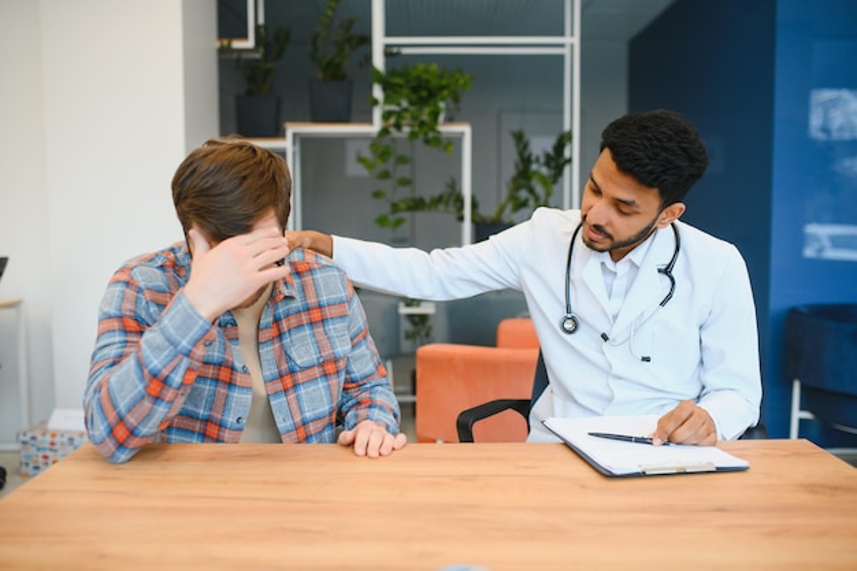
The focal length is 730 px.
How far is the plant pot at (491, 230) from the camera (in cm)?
453.1
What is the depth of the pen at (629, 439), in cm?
130.6
